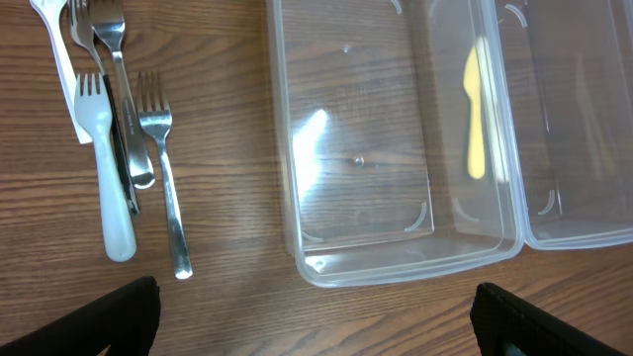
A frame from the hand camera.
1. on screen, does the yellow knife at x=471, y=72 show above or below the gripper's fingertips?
Above.
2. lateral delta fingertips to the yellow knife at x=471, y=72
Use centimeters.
14.0 cm right.
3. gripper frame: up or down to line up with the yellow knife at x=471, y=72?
Up.
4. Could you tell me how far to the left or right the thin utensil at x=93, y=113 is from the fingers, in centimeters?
18.1 cm left.
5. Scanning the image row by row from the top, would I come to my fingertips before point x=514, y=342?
Yes.
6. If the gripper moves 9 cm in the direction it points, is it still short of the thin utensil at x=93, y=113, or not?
Yes.
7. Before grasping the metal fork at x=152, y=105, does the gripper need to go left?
Yes.
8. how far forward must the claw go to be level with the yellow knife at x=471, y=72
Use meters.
Around 0.233 m.
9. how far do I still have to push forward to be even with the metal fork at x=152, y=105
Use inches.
Around 8.2 in.
